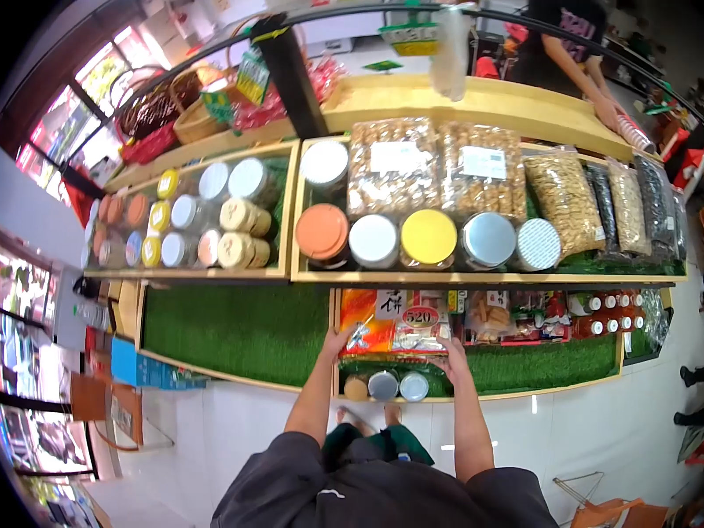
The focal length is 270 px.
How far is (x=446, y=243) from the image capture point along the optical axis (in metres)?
0.422

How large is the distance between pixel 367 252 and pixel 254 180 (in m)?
0.310

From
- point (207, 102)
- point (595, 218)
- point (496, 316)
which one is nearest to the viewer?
point (595, 218)

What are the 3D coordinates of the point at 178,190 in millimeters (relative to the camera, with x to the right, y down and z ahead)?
(-435, -185, 556)

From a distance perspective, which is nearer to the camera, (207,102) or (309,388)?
(309,388)

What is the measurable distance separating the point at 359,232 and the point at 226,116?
53.9 cm

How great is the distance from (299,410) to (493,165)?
576 millimetres

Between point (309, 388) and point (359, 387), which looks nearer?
point (309, 388)

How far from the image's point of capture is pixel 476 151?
0.434 m

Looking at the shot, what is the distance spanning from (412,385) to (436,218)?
540 mm

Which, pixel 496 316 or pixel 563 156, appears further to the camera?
pixel 496 316

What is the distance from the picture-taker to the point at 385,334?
2.350 feet

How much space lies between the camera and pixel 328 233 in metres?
0.464

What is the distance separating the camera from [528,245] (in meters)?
0.421

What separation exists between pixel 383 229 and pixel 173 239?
1.473 ft

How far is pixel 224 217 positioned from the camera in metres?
0.486

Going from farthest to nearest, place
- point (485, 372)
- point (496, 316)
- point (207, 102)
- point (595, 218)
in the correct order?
point (485, 372) → point (496, 316) → point (207, 102) → point (595, 218)

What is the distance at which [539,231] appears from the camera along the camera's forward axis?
1.380 feet

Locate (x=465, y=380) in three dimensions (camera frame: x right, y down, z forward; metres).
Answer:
(0.256, 0.266, 0.540)

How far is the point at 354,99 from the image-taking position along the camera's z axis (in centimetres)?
74.4

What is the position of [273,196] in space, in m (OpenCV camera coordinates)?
(-0.187, -0.159, 0.609)

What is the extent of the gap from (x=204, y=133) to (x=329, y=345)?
2.541 ft

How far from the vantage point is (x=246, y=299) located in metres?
1.033
